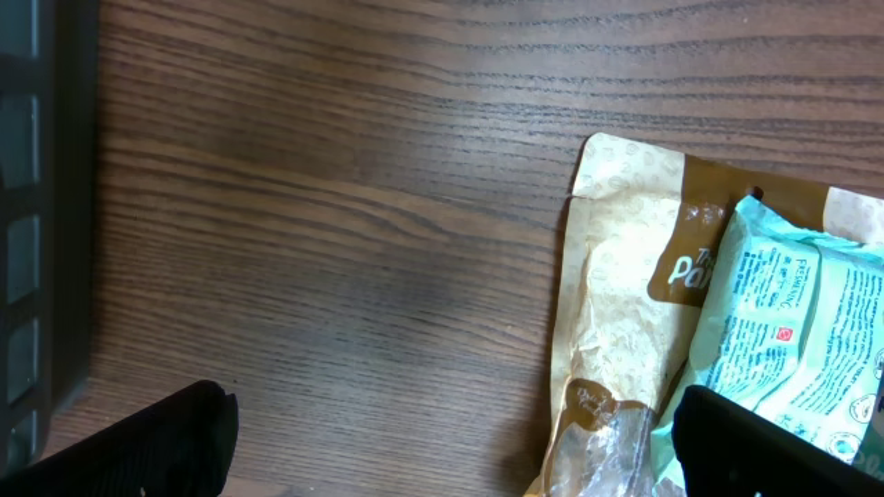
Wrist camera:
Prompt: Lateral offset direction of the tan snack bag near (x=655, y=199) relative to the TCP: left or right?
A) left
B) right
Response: B

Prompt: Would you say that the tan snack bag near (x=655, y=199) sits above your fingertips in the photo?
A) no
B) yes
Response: B

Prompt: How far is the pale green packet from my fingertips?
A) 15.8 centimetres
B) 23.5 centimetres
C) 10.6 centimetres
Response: A

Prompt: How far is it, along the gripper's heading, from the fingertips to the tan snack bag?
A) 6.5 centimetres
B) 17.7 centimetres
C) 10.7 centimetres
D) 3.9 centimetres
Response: C

